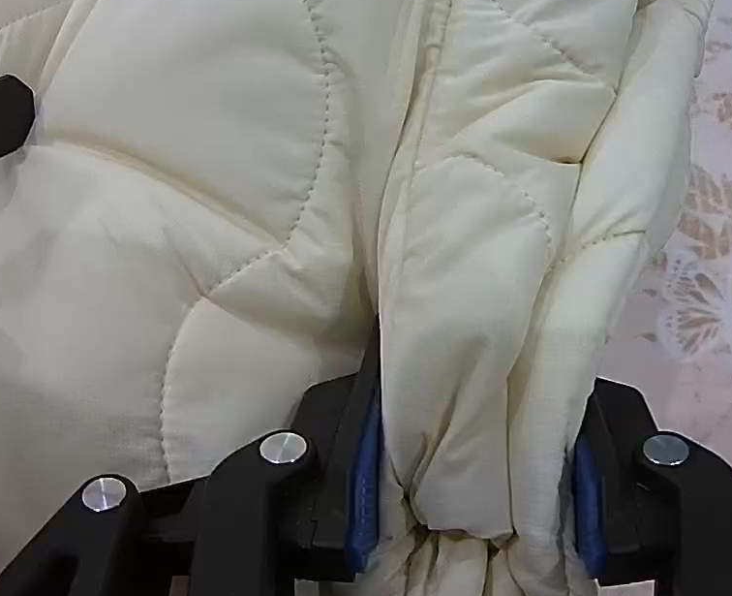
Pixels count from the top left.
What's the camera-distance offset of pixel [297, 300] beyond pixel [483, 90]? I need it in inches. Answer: My estimate is 0.8 inches.
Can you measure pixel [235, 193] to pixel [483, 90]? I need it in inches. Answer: Roughly 2.0 inches.
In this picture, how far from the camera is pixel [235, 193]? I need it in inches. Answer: It's 4.4 inches away.
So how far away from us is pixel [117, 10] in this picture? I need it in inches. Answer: I'd say 4.5 inches.
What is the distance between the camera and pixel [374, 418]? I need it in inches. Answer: Looks like 3.6 inches.
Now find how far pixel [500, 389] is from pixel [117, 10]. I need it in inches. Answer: About 4.3 inches, straight-line.
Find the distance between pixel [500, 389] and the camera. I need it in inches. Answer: Pixel [500, 389] sits about 3.4 inches away.
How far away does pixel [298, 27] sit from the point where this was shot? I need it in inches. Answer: Around 4.1 inches.
